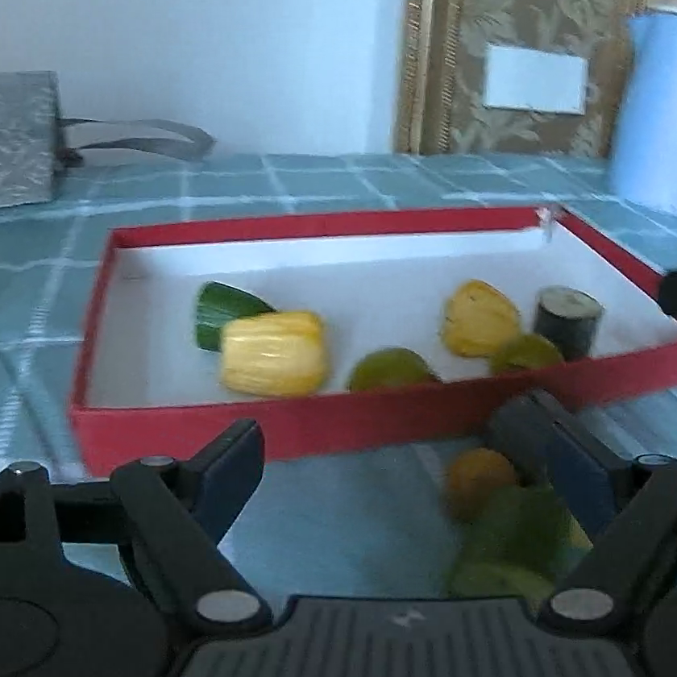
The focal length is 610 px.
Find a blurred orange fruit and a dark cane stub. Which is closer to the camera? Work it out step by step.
Blurred orange fruit: pixel (478, 482), depth ~ 20.5 cm
Dark cane stub: pixel (569, 320), depth ~ 29.5 cm
Depths: 20.5 < 29.5
Closer to the camera: blurred orange fruit
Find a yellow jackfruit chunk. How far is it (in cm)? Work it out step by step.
Pixel: (272, 353)
Endpoints: (219, 355), (328, 355)
Size in the image = 328 - 219 = 109 px
True size ~ 4.9 cm
Depth = focal length * true size / size in the image = 610 * 4.9 / 109 = 27.4 cm
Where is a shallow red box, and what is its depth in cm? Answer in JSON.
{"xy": [284, 434], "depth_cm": 22.2}
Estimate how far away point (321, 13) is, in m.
0.78
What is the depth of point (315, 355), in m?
0.26
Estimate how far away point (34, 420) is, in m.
0.23
